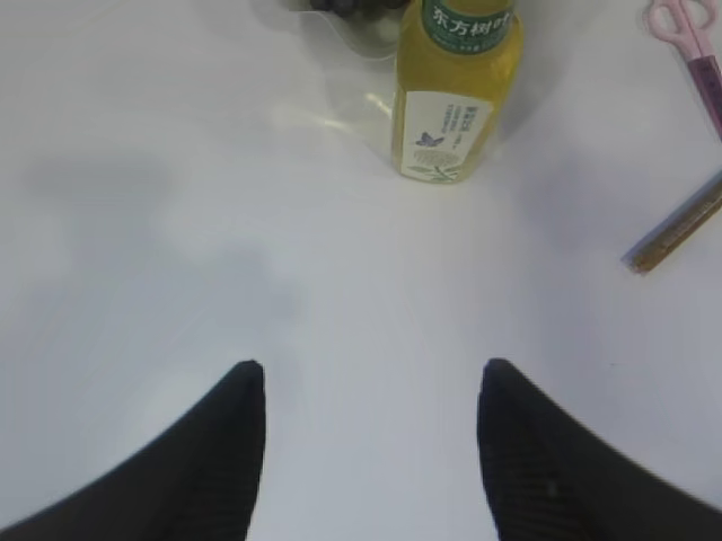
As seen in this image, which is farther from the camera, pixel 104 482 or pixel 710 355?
pixel 710 355

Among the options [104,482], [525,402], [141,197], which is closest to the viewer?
[104,482]

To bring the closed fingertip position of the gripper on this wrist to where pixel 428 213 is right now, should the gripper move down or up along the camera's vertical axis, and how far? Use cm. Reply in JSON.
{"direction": "up", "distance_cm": 5.9}

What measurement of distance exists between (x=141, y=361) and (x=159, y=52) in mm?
224

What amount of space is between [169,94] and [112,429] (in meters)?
0.234

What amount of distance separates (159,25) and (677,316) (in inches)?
16.43

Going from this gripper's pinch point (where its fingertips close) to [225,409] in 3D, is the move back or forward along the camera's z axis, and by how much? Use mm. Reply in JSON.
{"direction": "back", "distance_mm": 26}

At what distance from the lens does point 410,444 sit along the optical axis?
0.351 meters

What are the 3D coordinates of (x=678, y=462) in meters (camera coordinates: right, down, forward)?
(0.196, 0.130, 0.346)

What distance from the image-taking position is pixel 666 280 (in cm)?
37.0

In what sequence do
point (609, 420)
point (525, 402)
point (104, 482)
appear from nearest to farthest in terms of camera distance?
point (104, 482) → point (525, 402) → point (609, 420)

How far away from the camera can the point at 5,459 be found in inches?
13.88

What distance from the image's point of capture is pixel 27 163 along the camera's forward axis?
15.55 inches

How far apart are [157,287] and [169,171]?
0.271ft

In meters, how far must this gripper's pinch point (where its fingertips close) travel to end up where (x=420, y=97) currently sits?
0.188

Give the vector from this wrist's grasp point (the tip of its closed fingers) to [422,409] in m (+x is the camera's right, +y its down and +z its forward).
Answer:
(0.037, 0.069, 0.235)

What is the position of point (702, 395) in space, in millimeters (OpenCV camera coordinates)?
(216, 90, 354)

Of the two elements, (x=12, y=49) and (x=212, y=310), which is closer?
(x=212, y=310)

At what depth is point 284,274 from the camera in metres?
0.376

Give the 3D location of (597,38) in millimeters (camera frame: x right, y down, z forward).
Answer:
(172, -156, 408)

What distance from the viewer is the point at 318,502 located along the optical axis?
345 millimetres

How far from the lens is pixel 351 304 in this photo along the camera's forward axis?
37.0 cm

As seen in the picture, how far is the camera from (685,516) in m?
0.065

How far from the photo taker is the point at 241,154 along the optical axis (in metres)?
0.394

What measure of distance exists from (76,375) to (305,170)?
0.664ft

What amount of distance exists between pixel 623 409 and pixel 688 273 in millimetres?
101
